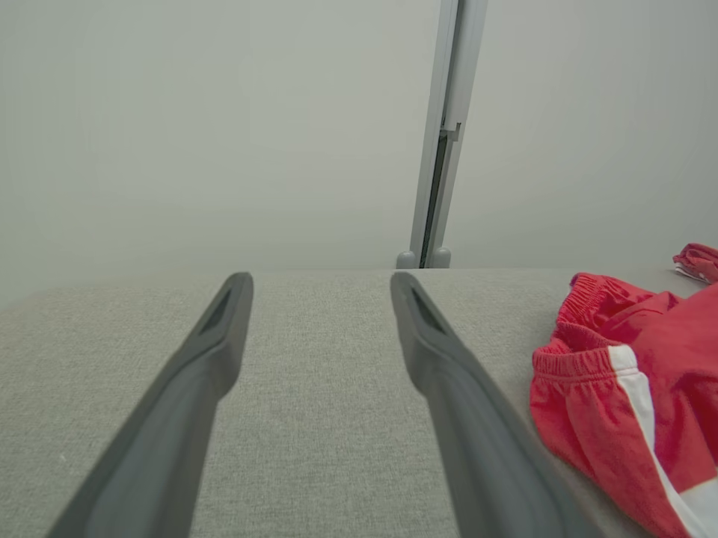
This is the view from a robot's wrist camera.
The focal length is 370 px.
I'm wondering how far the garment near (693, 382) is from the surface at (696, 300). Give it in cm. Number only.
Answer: 7.9
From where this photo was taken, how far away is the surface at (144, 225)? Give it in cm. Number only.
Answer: 72.1
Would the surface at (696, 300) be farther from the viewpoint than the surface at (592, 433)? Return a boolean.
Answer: True
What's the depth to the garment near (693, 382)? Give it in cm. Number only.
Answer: 20.2
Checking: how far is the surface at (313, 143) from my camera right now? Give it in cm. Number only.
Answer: 69.8
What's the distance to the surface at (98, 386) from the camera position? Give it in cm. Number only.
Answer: 25.7
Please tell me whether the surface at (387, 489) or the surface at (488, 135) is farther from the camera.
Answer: surface at (488, 135)
